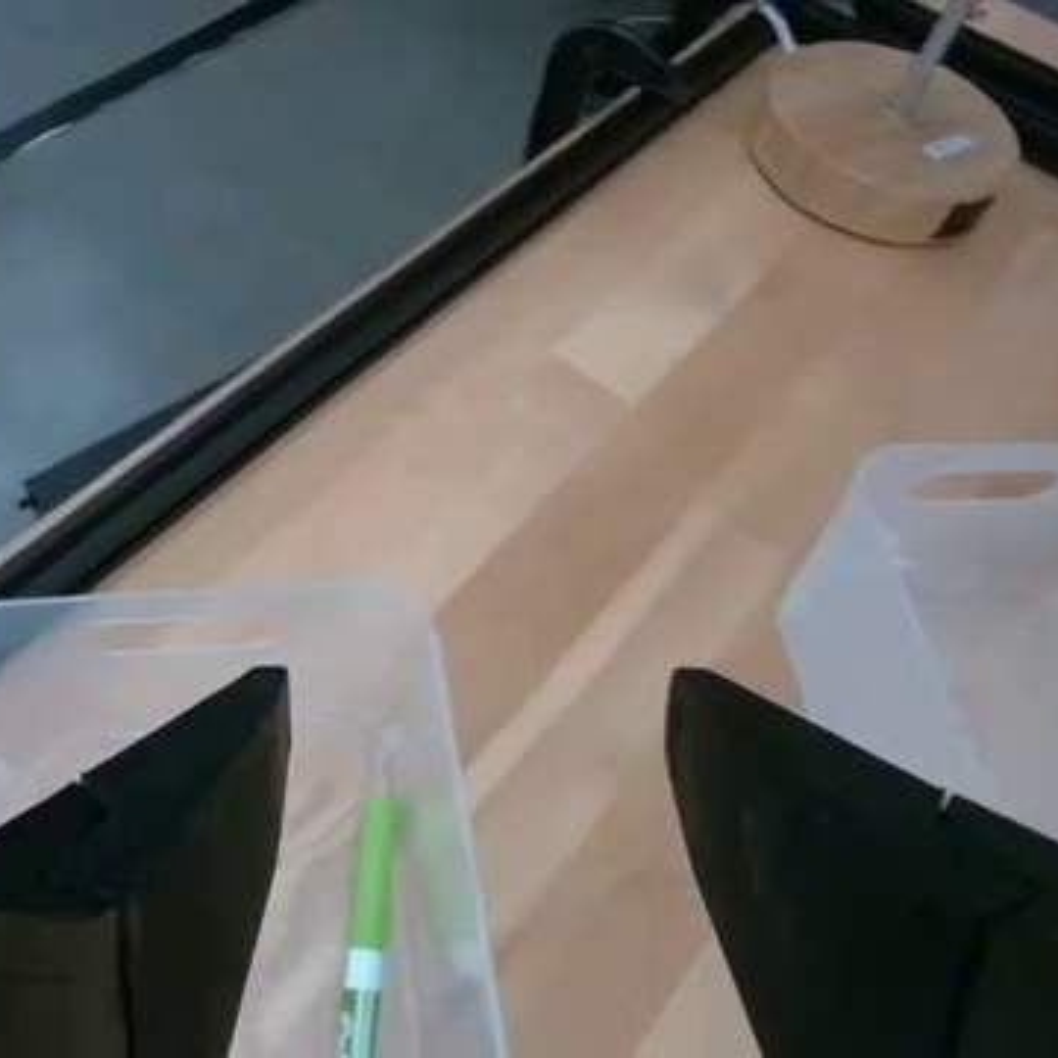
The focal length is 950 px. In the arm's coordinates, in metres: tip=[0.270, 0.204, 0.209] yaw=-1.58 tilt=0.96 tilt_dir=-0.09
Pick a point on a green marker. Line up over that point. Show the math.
Green marker: pixel (365, 971)
Where the gripper would land: (347, 1004)
Gap right in the image: about 0.005 m
Gap up in the image: about 0.009 m
Image right, in the arm's axes = (cos(yaw), sin(yaw)) = (cos(-1.58), sin(-1.58)) = (-0.009, -1.000)
Image up, in the arm's axes = (-sin(yaw), cos(yaw)) = (1.000, -0.009)
Move = gap right * image right + gap up * image up = 0.005 * (-0.009, -1.000) + 0.009 * (1.000, -0.009) = (0.009, -0.005) m
New position = tip + move = (0.270, 0.204) + (0.009, -0.005) = (0.279, 0.199) m
Distance to move = sqrt(0.009^2 + (-0.005)^2) = 0.010 m
Lined up to begin with (within 0.02 m)? 0.010 < 0.02, so yes
